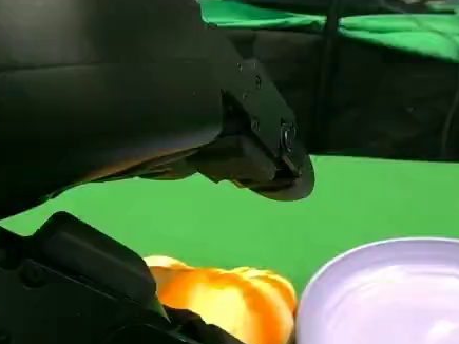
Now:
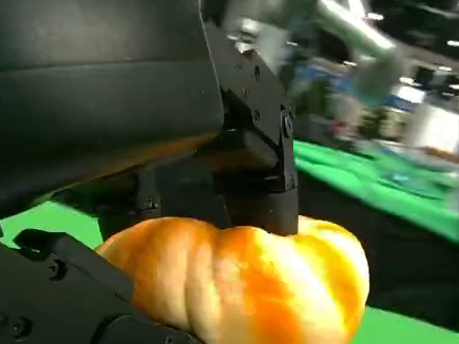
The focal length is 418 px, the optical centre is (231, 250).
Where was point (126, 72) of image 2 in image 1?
on the gripper
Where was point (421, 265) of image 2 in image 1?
out of view
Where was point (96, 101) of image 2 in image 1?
on the gripper
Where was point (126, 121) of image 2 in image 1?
on the gripper
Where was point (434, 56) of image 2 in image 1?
out of view
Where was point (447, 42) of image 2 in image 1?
out of view
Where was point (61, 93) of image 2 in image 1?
on the gripper
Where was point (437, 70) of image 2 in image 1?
out of view
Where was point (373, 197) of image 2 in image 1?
out of view
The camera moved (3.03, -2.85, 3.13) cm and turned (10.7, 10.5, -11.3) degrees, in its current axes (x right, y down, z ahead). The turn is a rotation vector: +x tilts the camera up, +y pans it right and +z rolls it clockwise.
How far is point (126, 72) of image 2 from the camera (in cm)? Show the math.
Match in image 1: it moves with the camera, so can't triangulate
Depth by eye: about 6.9 cm
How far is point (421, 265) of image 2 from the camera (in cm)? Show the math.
Match in image 1: out of view, so can't triangulate
Depth by eye: about 78.9 cm
